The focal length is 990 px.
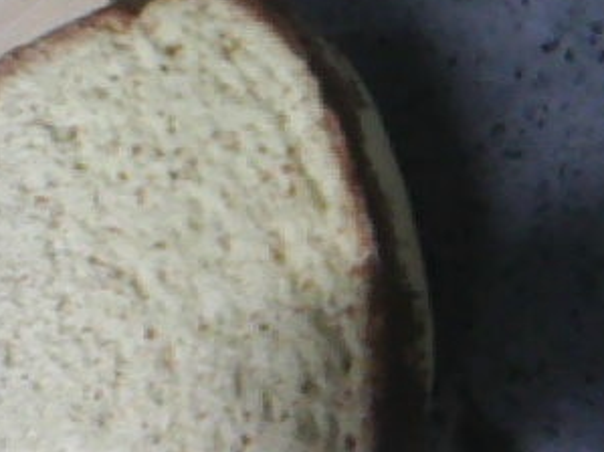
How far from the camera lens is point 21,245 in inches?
7.58

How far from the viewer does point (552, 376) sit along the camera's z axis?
6.60 inches

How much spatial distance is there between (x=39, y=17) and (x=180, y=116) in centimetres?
6.7

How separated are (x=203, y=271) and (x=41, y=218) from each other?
4.2cm

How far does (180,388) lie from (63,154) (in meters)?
0.05

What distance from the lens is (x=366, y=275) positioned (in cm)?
15.1

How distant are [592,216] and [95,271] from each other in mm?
85

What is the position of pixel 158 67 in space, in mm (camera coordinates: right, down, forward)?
(-25, -28, 173)

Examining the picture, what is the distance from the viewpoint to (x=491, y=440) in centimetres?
11.2

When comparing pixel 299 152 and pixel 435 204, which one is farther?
pixel 435 204

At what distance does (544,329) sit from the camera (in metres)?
0.17

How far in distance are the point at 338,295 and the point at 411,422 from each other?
0.02 metres

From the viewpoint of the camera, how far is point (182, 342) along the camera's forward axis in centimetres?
16.8

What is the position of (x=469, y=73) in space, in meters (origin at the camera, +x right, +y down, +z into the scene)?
(0.028, -0.026, 0.177)

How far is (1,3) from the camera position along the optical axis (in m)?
0.23

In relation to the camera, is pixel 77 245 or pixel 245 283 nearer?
pixel 245 283

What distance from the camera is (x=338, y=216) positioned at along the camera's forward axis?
0.506ft

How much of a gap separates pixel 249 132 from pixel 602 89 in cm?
5.6

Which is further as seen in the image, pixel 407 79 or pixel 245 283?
pixel 407 79

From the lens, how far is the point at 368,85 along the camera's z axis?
0.618 feet

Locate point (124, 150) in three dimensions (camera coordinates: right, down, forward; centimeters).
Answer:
(-3.2, -1.4, 17.7)
